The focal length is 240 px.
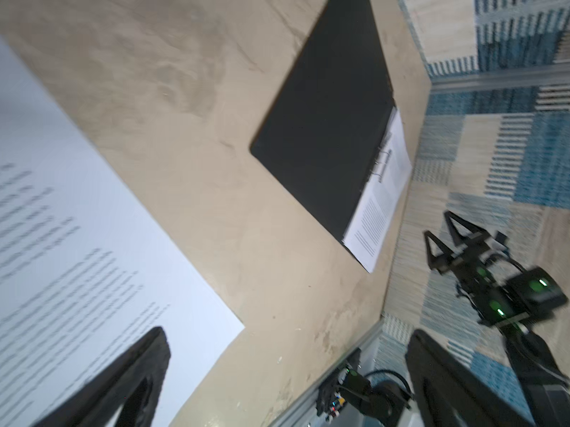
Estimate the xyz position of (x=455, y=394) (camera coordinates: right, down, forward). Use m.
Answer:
(0.051, 0.050, 0.071)

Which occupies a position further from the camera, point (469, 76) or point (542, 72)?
point (469, 76)

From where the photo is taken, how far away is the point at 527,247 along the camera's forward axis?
59.1cm

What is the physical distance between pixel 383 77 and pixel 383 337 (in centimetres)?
76.8

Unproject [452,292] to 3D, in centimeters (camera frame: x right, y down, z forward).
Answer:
(49.7, 21.9, 69.5)

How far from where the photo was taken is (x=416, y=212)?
0.77 m

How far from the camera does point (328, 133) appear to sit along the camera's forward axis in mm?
343

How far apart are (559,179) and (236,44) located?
0.79 metres

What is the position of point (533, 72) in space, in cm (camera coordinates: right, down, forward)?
(63.0, -33.4, 57.3)

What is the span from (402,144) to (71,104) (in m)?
0.61

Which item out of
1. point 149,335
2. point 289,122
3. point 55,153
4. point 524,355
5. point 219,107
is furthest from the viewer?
point 524,355

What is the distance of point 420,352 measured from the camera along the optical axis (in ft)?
0.29

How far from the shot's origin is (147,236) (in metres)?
0.20

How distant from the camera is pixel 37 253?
0.15 m

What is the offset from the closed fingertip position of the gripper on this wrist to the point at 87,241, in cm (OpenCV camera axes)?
(-13.7, -3.1, 7.3)

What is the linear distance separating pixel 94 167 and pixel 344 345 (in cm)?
59.4

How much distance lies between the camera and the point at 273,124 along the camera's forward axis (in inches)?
10.40

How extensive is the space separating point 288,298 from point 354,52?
1.180 ft

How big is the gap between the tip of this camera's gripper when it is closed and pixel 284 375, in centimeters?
36.4

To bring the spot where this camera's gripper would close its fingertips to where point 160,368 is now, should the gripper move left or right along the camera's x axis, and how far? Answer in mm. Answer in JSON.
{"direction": "left", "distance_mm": 48}

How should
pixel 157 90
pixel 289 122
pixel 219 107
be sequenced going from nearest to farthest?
pixel 157 90 → pixel 219 107 → pixel 289 122

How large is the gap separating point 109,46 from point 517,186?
2.804ft

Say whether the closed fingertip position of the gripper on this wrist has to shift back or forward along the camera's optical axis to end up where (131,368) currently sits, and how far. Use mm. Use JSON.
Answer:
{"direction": "back", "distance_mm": 19}

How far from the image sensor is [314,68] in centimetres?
29.4

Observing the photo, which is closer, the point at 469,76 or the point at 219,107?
the point at 219,107

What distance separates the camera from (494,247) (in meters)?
0.50
